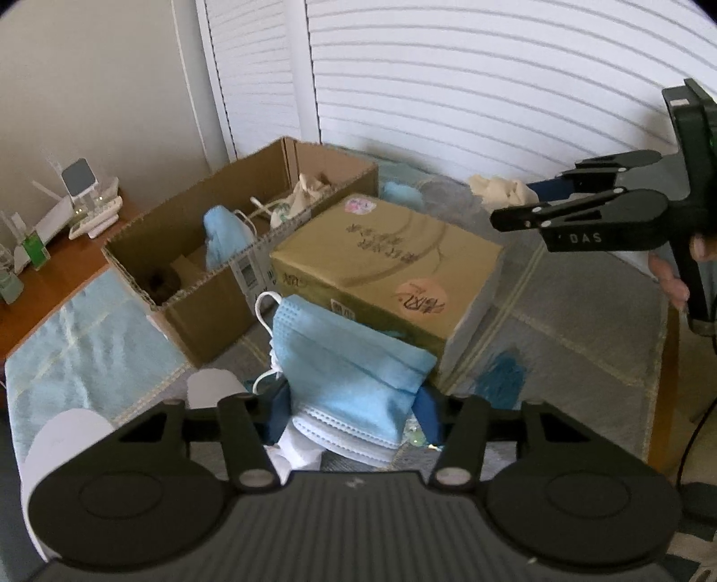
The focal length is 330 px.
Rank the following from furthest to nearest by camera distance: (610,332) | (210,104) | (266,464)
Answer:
1. (210,104)
2. (610,332)
3. (266,464)

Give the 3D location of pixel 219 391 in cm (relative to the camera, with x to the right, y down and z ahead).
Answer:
(-8.0, 5.4, 18.3)

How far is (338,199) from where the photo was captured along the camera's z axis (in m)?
0.258

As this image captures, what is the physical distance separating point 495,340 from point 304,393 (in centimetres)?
15.7

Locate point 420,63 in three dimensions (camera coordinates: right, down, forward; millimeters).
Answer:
(80, -287, 324)

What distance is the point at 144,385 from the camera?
0.219m

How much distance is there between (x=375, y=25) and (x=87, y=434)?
1.623 feet

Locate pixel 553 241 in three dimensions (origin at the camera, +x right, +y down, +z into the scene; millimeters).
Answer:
(123, -37, 179)

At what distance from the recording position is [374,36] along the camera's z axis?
13.08 inches

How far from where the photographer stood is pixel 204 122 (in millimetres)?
777

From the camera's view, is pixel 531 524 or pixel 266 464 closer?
pixel 531 524

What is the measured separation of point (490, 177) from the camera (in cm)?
36.4

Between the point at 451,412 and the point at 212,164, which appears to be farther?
the point at 212,164

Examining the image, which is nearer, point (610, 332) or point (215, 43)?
point (610, 332)

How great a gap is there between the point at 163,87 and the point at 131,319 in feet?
2.456

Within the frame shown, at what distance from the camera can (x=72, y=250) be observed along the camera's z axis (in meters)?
0.475

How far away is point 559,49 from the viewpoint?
20.5 centimetres

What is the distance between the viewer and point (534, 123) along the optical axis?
28.0cm

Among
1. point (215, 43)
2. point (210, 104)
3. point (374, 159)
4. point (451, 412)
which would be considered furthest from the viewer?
point (210, 104)

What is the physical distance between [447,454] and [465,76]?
0.383 metres

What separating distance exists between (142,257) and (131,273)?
1.9 centimetres

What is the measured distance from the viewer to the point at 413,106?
0.373 m

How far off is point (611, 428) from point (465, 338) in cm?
13.1
